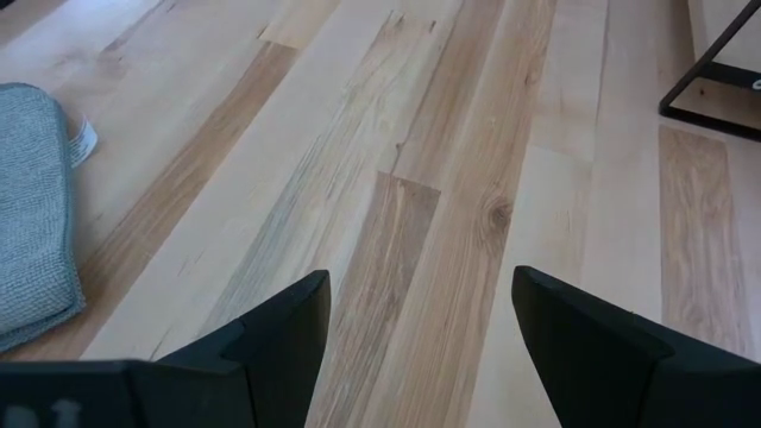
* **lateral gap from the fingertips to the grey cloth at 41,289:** Left: 16.4cm
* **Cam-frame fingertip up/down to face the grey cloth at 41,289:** Down
